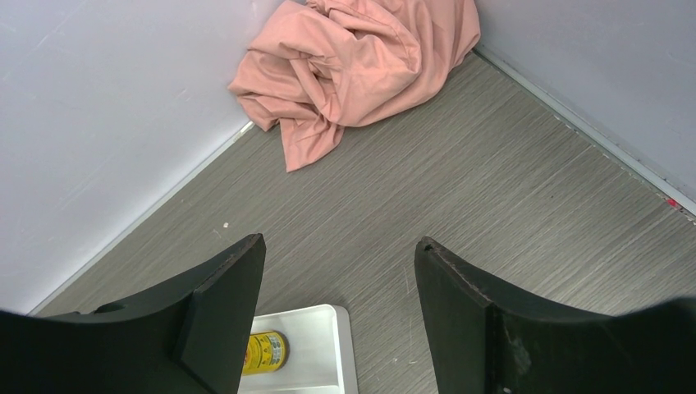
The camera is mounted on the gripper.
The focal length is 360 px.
how far in front of the tool tip is the pink cloth at x=349, y=61, along the approach
Give it in centimetres. Leave out the unit.
=> 28.3
Which direction and how far sideways to align the fingertips with the pink cloth at x=349, y=61 in centimetres?
=> 1.0 right
Measure the gap from the fingertips to the white tray at x=318, y=371. Give it in centimetres. Leave out the unit.
=> 28.9
